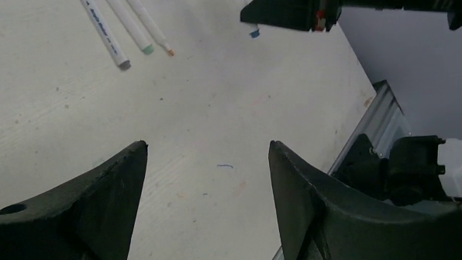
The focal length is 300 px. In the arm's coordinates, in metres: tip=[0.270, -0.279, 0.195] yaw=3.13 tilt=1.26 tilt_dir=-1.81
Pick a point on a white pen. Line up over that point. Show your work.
White pen: at (108, 37)
Spot straight below the gripper: (103, 173)
Error right in the picture ≈ -0.017 m
Error up in the picture ≈ 0.138 m
Picture right, in the arm's axes = (cos(yaw), sin(yaw)) = (cos(3.13), sin(3.13)) = (-1.000, 0.012)
Picture up, in the arm's axes = (-sin(yaw), cos(yaw)) = (-0.012, -1.000)
Move = error right * picture right + error up * picture up = -0.017 * (-1.000, 0.012) + 0.138 * (-0.012, -1.000) = (0.015, -0.138) m
Target = tip + move = (0.270, -0.279) + (0.015, -0.138) = (0.285, -0.417) m
Length of the move = sqrt(0.015^2 + (-0.138)^2) = 0.139 m
Lined up already (within 0.02 m)? 0.139 >= 0.02, so no
